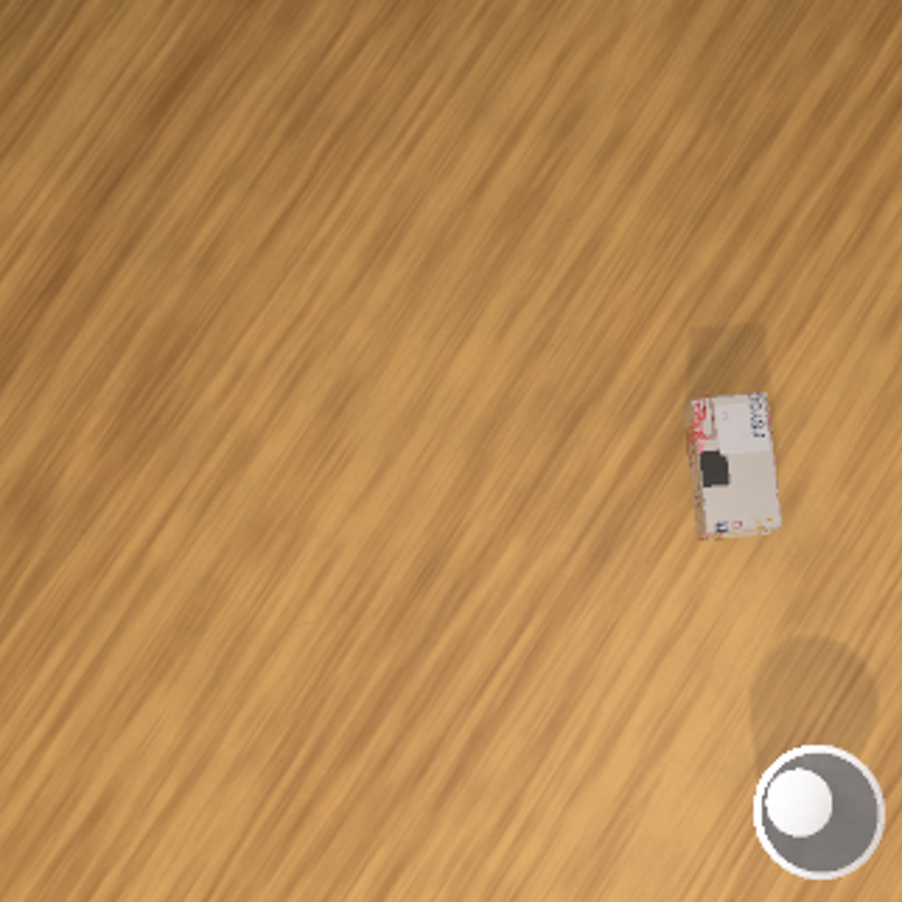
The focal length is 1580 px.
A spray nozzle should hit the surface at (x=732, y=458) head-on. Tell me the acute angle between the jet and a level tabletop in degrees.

90

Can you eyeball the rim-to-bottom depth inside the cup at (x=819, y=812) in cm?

6.7

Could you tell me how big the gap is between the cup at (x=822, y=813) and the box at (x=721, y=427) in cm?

12.6

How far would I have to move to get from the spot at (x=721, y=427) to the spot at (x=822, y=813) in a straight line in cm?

23.7

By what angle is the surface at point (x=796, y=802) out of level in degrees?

0

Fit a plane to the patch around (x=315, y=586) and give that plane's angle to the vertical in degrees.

90

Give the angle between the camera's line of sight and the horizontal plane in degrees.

81

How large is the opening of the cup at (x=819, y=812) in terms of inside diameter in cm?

6.5

